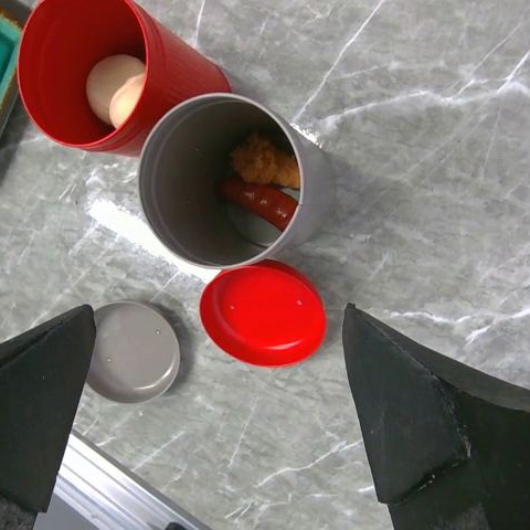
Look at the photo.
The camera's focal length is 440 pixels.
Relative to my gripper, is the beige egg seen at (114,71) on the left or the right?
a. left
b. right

a

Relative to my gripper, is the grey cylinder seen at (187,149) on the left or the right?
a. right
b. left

b

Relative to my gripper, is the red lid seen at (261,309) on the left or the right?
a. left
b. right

b

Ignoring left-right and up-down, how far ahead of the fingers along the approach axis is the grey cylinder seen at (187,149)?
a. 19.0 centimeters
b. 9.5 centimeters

a

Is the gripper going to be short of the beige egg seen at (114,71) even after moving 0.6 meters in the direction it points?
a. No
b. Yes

a

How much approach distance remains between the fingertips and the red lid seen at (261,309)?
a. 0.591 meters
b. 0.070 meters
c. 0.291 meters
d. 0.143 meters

d

